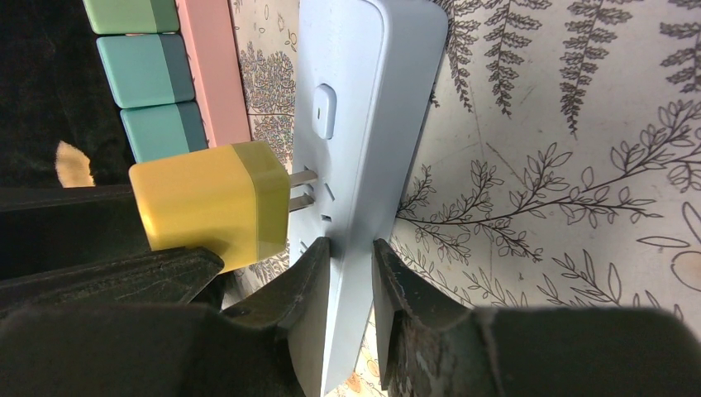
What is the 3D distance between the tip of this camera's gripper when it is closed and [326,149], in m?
0.044

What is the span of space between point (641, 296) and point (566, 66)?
59 millimetres

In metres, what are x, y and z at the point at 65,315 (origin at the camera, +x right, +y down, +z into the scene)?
(-0.027, 0.011, 0.033)

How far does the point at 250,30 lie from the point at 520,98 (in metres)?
0.173

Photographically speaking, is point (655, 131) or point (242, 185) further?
point (242, 185)

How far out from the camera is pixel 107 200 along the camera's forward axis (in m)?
0.117

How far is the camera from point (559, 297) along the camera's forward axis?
0.104 m

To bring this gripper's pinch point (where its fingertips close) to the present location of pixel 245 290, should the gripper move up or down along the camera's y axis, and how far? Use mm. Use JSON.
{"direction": "down", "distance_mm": 86}

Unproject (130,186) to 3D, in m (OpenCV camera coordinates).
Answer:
(-0.078, -0.006, 0.124)

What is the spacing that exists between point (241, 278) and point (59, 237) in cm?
32.3

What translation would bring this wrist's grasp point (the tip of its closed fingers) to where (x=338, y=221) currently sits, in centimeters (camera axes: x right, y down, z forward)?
(-0.5, -1.1, -1.1)

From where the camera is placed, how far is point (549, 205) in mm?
98

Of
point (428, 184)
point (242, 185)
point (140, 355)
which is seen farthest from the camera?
point (428, 184)

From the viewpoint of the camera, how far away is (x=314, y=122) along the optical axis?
0.410 ft

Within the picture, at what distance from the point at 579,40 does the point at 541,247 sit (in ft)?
0.180

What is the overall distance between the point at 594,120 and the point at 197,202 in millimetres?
106

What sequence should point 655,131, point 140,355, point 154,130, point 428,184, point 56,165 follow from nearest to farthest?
point 140,355 → point 655,131 → point 428,184 → point 154,130 → point 56,165

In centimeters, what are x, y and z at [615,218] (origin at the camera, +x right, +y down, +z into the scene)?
(6.3, 0.4, 8.5)

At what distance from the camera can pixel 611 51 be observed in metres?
0.076

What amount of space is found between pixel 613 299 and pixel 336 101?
3.78 inches

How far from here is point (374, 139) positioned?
0.111 meters

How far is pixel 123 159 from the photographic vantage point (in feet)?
1.155

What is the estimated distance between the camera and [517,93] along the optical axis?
9.6 centimetres

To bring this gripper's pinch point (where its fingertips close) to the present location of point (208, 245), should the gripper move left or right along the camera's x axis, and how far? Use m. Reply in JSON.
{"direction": "left", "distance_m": 0.045}

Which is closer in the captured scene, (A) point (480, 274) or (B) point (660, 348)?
(B) point (660, 348)

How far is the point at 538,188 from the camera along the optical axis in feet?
0.324

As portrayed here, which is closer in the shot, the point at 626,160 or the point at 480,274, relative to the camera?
the point at 626,160
